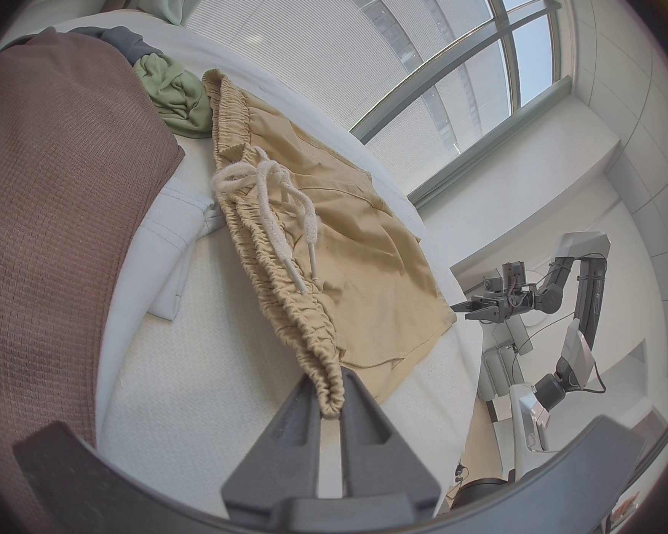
- 3D dist the surface at (x=151, y=322) to the surface at (x=386, y=193): 752 millimetres.
- 3D dist the surface at (x=501, y=222) to the surface at (x=233, y=424): 2269 millimetres.
- 3D dist the surface at (x=417, y=388) to the surface at (x=330, y=184): 245 millimetres.
- the surface at (x=151, y=322) depth: 69 millimetres.
- the surface at (x=386, y=193) camera range: 699 millimetres.
